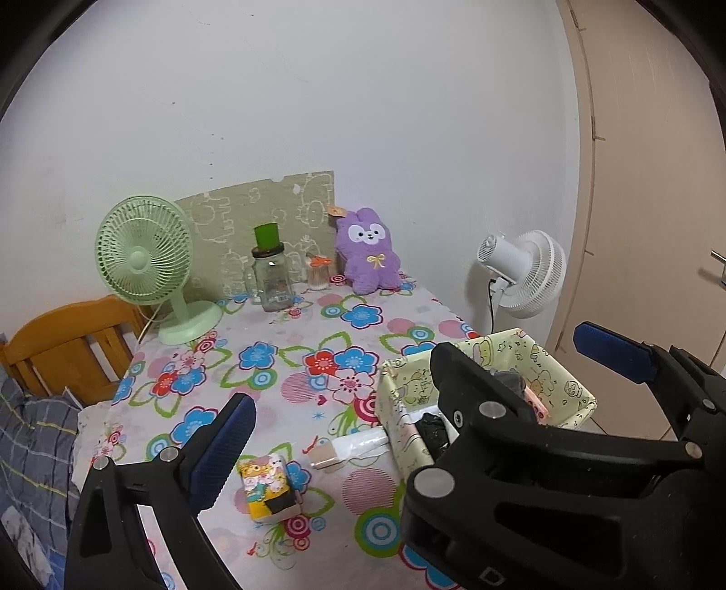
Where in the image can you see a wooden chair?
(68, 345)

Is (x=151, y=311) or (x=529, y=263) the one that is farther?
(x=529, y=263)

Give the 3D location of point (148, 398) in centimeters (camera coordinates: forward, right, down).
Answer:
(36.5, -38.2, 14.3)

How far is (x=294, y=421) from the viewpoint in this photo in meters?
0.34

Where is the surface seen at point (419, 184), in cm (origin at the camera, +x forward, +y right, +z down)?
(71.6, 15.1, -37.3)

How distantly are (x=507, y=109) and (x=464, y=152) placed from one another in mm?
275

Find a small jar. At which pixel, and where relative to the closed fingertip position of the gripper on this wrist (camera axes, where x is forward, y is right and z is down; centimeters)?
(318,272), offset (52.8, -11.4, -14.1)

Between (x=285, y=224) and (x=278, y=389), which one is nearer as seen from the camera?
(x=278, y=389)

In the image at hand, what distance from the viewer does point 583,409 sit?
0.20m

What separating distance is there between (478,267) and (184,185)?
0.94 m

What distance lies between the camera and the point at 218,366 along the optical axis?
443mm

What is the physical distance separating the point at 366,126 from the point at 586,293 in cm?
111.4

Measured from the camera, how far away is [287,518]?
0.23m

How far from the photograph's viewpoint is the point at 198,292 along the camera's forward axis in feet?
2.13

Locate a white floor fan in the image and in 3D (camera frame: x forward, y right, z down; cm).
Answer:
(527, 272), at (72.9, 48.0, -13.2)

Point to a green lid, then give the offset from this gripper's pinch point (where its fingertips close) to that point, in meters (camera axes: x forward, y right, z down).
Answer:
[267,237], offset (0.402, -0.202, -0.199)

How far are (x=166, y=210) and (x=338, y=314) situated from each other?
39.7cm

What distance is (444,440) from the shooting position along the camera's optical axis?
25.2 cm

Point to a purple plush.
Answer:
(370, 254)

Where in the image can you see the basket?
(404, 386)

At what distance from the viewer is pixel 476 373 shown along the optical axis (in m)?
0.08

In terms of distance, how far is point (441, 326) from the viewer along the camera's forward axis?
0.52 meters

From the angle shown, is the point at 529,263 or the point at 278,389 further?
the point at 529,263
